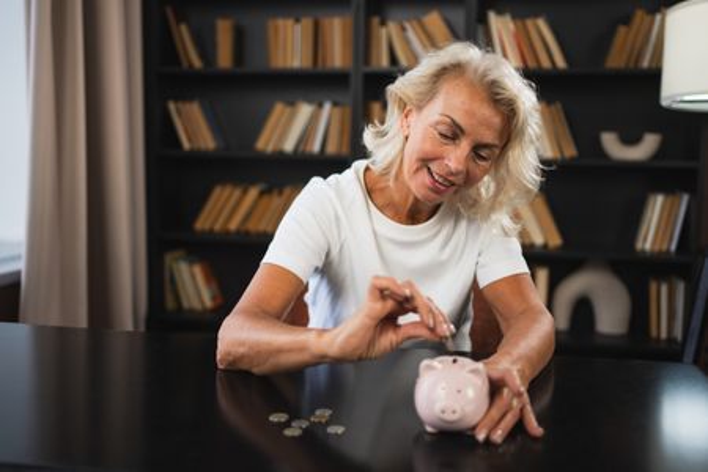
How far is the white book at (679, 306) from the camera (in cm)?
330.7
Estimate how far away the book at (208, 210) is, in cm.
371.3
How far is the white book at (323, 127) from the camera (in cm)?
353.3
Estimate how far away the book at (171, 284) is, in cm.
375.2
